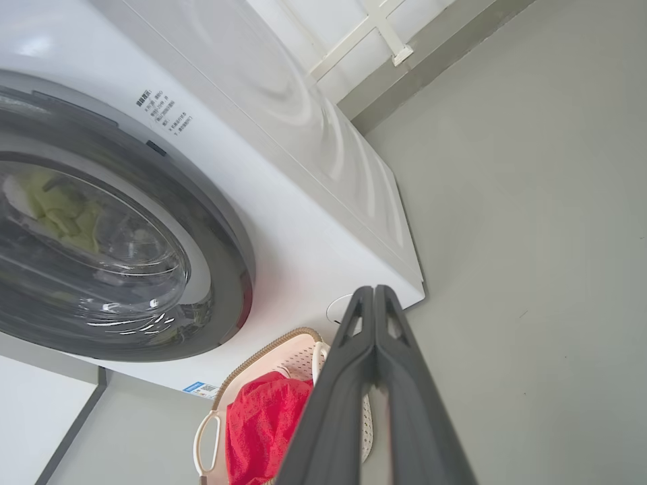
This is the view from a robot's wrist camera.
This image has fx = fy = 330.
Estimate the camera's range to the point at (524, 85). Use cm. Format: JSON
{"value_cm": 65.2}

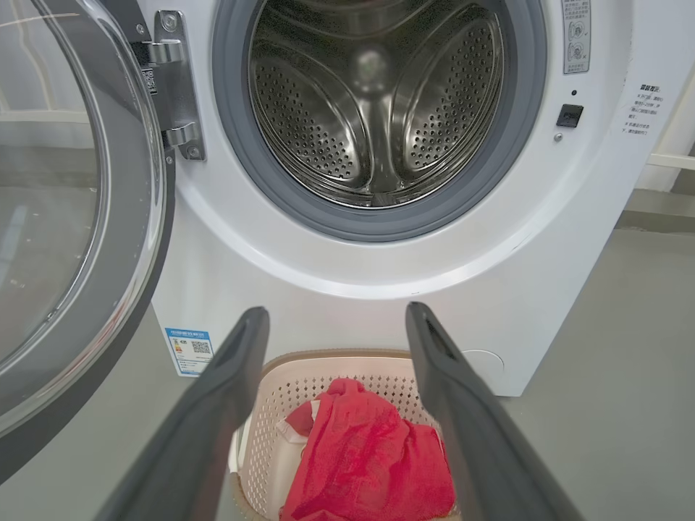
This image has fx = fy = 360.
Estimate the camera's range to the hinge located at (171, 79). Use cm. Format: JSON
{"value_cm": 31.1}

